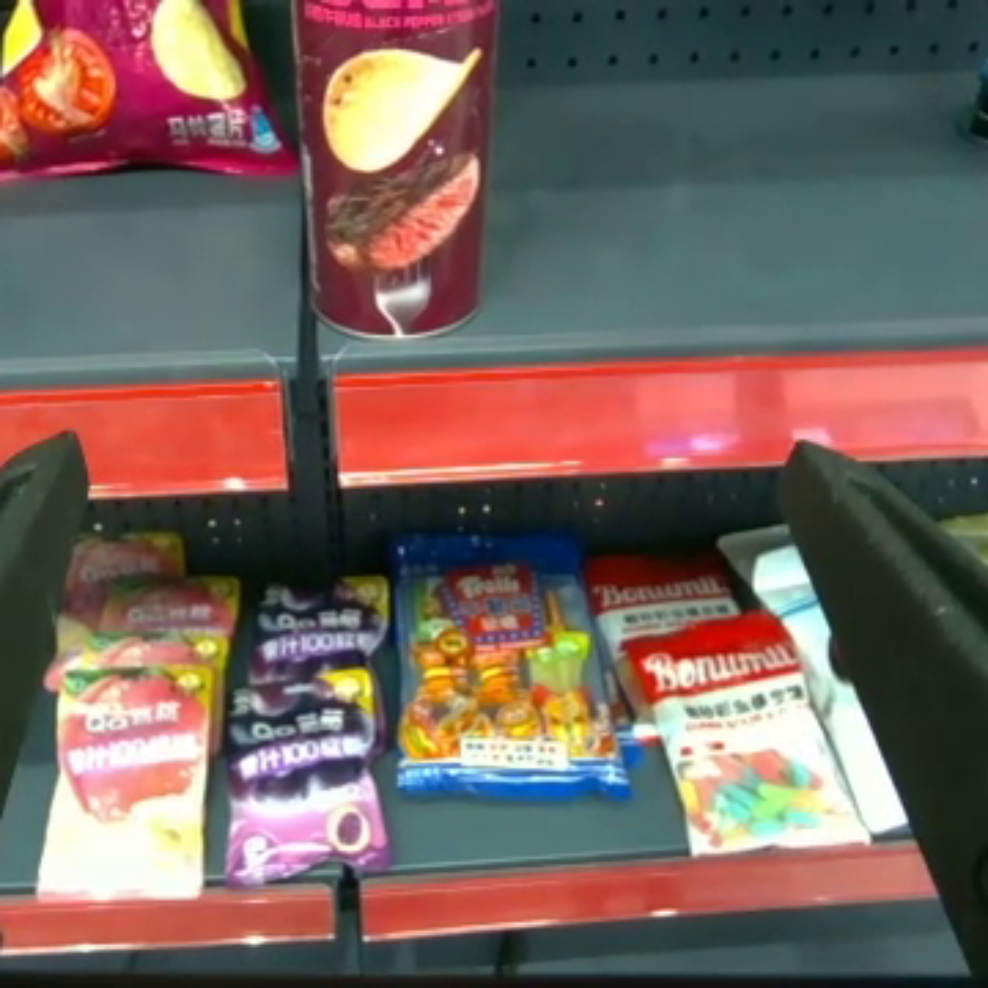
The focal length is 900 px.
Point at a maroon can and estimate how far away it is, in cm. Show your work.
Location: (396, 166)
Endpoints: (306, 168), (487, 168)
Span in the image = 487 - 306 = 181 px
Real span ~ 6.1 cm
Depth = focal length * real span / span in the image = 900 * 6.1 / 181 = 30.3 cm
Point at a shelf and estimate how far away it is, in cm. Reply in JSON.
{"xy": [45, 303], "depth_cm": 35.3}
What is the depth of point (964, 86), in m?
0.531
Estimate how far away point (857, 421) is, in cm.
32.6
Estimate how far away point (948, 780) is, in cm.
9.3
